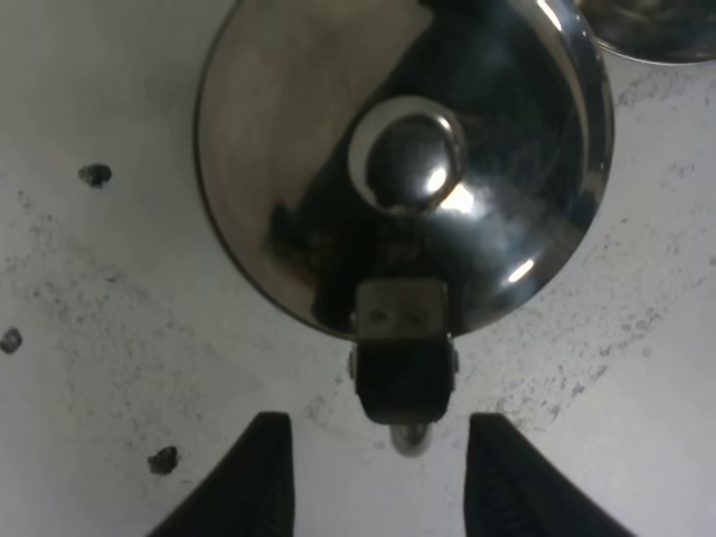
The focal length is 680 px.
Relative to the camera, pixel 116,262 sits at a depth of 22.0 cm.
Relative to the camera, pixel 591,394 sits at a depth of 22.6 cm.
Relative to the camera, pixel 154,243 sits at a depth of 21.9 cm.
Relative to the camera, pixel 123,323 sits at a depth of 22.3 cm.
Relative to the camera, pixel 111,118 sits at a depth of 21.4 cm.
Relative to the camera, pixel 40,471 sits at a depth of 23.2 cm.
